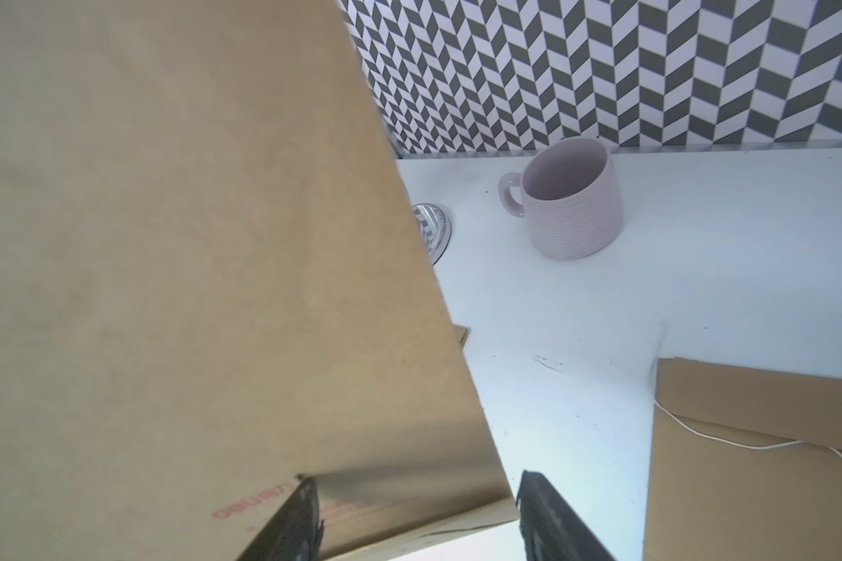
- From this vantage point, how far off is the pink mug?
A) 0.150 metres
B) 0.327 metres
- B) 0.327 metres
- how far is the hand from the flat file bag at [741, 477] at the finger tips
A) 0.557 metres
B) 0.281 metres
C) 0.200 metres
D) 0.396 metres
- B) 0.281 metres
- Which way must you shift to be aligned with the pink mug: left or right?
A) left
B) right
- B) right
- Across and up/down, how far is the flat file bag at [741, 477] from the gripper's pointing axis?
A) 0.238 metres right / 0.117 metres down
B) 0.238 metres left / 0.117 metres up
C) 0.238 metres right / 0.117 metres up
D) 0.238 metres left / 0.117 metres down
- A) 0.238 metres right / 0.117 metres down
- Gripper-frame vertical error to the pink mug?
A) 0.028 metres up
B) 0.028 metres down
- A) 0.028 metres up
